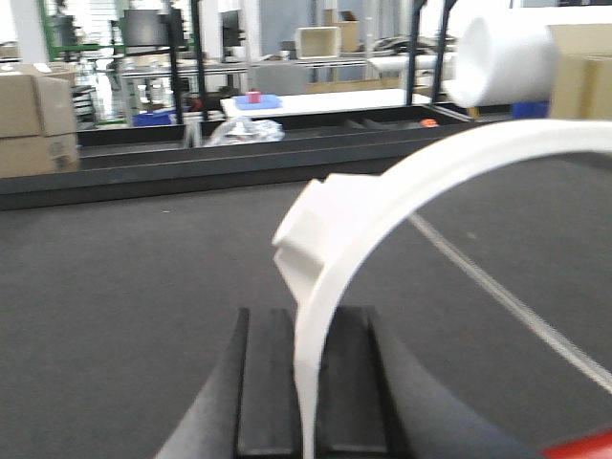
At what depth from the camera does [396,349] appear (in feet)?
0.316

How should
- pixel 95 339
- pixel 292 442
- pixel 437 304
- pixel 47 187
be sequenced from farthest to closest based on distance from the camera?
pixel 47 187 → pixel 437 304 → pixel 95 339 → pixel 292 442

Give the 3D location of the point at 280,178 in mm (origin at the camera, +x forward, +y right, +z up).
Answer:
(1244, -64, 93)

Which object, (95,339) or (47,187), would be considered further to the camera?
(47,187)

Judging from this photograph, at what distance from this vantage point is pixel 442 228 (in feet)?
3.174

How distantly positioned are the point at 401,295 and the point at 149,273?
428 mm

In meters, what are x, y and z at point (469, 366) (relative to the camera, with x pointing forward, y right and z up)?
(0.585, 0.202, -0.189)

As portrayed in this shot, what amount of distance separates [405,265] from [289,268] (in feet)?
2.425

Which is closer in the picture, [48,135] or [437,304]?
[437,304]

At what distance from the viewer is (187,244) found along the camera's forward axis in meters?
0.921

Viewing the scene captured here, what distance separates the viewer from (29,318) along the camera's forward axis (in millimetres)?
710

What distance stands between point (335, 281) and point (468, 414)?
0.123 ft

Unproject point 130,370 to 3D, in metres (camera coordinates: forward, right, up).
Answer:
(0.599, -0.219, -0.198)

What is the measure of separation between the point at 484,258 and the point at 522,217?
210 millimetres

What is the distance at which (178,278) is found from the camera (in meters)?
0.804

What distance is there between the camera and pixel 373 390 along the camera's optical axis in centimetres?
8.8

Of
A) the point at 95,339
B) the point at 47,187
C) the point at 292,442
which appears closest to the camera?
the point at 292,442

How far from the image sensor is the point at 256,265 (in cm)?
83.7

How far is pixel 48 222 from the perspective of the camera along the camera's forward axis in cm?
105.2

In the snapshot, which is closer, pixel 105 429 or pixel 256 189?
pixel 105 429

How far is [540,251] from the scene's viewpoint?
853mm

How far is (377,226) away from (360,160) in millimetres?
1165

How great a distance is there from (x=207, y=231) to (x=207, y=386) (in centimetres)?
90.5
